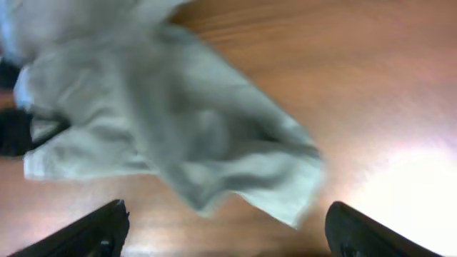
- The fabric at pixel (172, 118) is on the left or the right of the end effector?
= left
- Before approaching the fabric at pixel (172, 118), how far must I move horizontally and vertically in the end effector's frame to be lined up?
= left: 2.9 inches; down: 1.9 inches
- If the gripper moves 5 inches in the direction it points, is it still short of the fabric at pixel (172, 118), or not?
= yes
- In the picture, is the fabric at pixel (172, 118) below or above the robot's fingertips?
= above
